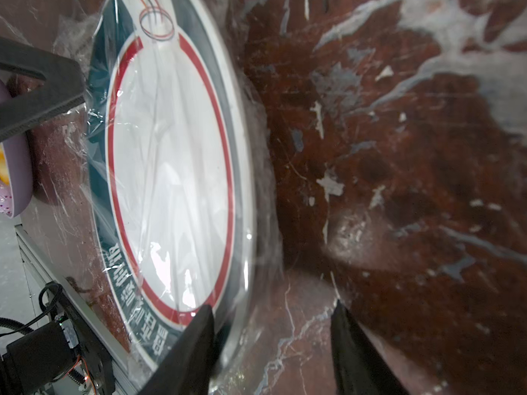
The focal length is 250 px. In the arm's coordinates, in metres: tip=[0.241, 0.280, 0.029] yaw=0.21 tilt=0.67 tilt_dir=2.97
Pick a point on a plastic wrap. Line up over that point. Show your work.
Plastic wrap: pixel (180, 190)
Spot straight below the gripper: (302, 284)
Error right in the picture ≈ -0.067 m
Error up in the picture ≈ 0.031 m
Picture right, in the arm's axes = (cos(yaw), sin(yaw)) = (cos(0.21), sin(0.21)) = (0.978, 0.208)
Picture up, in the arm's axes = (-sin(yaw), cos(yaw)) = (-0.208, 0.978)
Move = error right · picture right + error up · picture up = -0.067 · (0.978, 0.208) + 0.031 · (-0.208, 0.978) = (-0.072, 0.016) m
Target = tip + move = (0.241, 0.280) + (-0.072, 0.016) = (0.169, 0.296) m
Length of the move = √((-0.072)² + 0.016²) = 0.074 m
Already lined up (within 0.02 m)? 0.074 ≥ 0.02, so no
